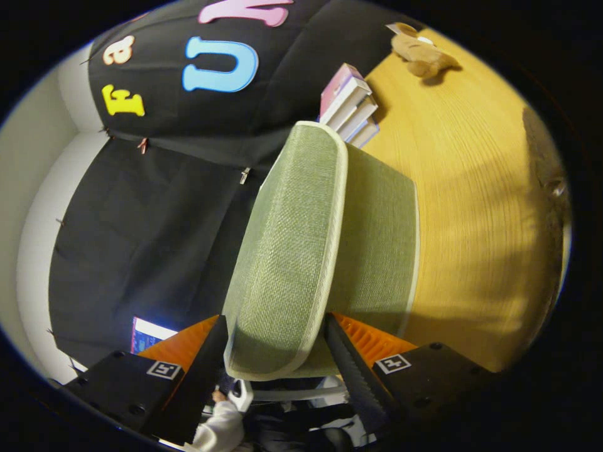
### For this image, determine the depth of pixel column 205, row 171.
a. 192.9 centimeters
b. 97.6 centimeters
b

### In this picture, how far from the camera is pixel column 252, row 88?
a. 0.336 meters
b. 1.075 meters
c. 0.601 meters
c

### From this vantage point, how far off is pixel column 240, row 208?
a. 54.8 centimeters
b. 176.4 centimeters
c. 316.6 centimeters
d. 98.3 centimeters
d

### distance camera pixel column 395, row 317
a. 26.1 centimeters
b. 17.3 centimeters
b

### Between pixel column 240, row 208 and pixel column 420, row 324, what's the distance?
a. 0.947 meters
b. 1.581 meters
a

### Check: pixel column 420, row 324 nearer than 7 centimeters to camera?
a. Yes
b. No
b

